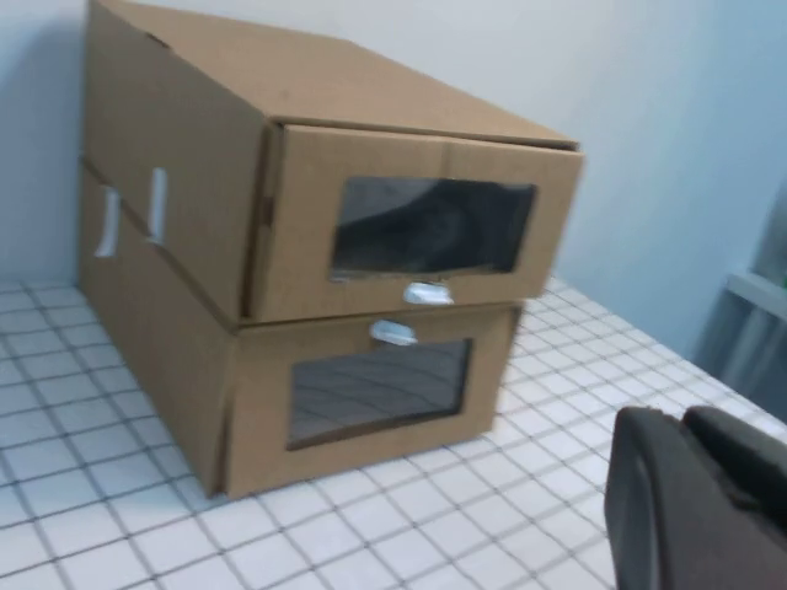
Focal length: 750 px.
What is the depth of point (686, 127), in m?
1.201
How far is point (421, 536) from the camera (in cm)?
53.9
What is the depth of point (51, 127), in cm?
70.5
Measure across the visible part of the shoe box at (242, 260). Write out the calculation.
True size ≈ 42.8 cm
Edges: (79, 231), (522, 312)
Apparent size = √((522 − 79)² + (312 − 231)²) = 450 px
